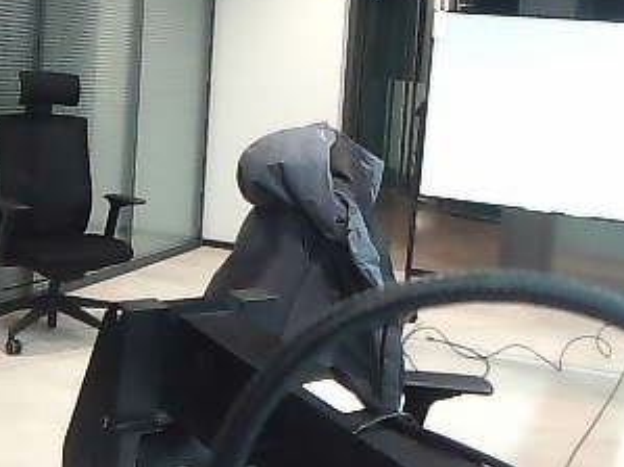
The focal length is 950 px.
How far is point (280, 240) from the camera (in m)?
1.481
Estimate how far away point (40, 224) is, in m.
3.386
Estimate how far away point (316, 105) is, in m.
4.833
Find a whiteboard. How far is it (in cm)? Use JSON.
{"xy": [556, 115], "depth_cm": 295.2}
